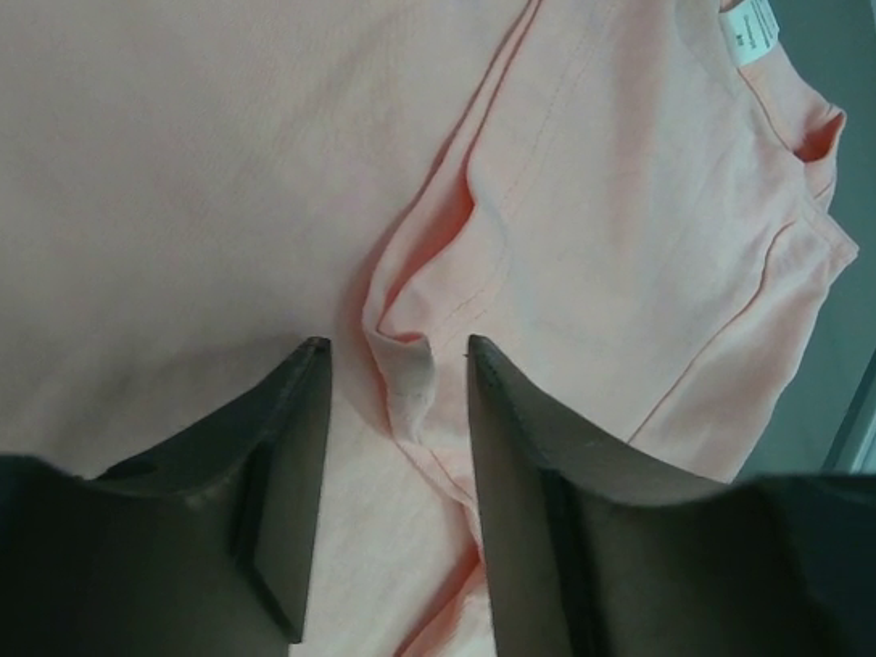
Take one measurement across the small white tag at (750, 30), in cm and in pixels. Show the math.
True size ≈ 2.4 cm
Opposite edges: (740, 4), (761, 56)
Apparent size = sqrt((761 - 740)^2 + (56 - 4)^2) = 56 px
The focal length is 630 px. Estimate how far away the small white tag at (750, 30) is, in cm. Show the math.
Distance from the camera = focal length * true size / apparent size = 630 * 2.4 / 56 = 27.0 cm
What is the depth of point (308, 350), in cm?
13.2
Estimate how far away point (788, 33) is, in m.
0.286
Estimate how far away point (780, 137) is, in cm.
28.0
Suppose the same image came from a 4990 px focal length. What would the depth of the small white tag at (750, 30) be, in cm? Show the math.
Distance from the camera = focal length * true size / apparent size = 4990 * 2.4 / 56 = 213.9 cm
